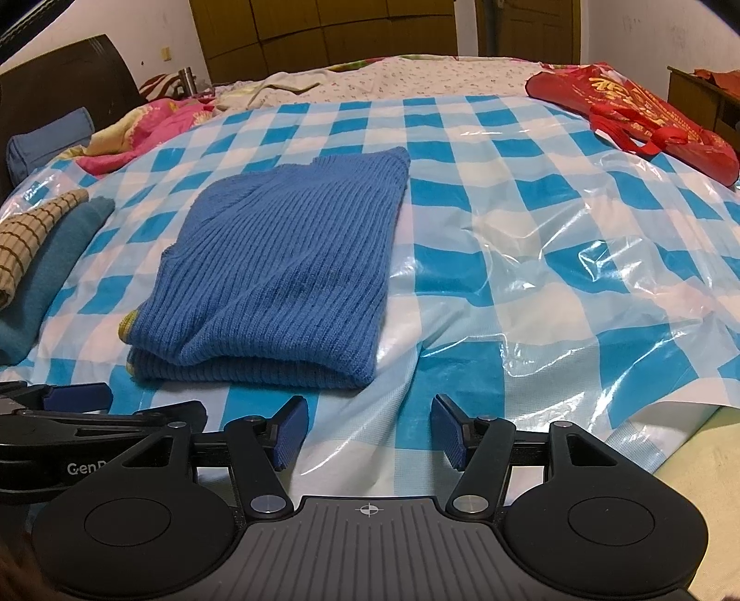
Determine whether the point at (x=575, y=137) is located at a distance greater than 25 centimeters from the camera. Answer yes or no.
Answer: Yes.
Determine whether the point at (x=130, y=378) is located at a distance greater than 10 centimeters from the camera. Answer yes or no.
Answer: Yes.
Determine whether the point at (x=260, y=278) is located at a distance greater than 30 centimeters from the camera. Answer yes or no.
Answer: No.
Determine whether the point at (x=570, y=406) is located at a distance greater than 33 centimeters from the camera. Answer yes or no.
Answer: No.
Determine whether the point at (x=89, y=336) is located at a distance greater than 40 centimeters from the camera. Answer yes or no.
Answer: No.
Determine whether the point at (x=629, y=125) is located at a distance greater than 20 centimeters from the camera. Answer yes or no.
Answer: Yes.
